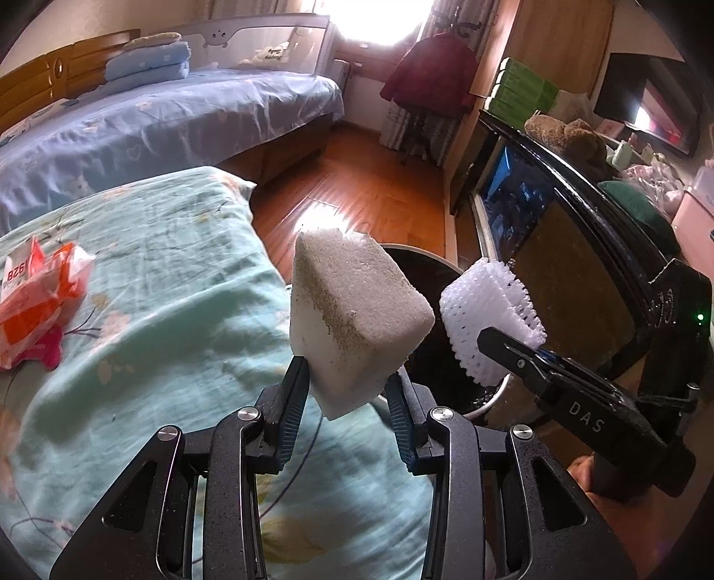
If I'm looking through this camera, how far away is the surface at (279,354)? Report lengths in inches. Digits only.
6.5
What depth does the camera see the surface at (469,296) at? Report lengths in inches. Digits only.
6.9
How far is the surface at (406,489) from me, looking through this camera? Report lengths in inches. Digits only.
5.1
